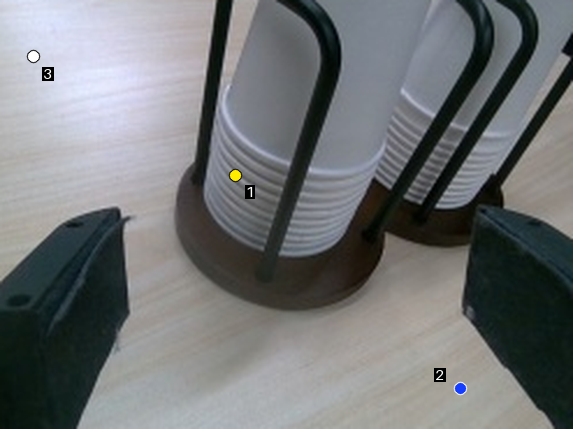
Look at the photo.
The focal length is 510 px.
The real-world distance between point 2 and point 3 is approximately 0.309 metres.
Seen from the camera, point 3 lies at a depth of 0.311 metres.
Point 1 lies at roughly 0.211 metres from the camera.
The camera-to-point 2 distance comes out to 0.223 metres.
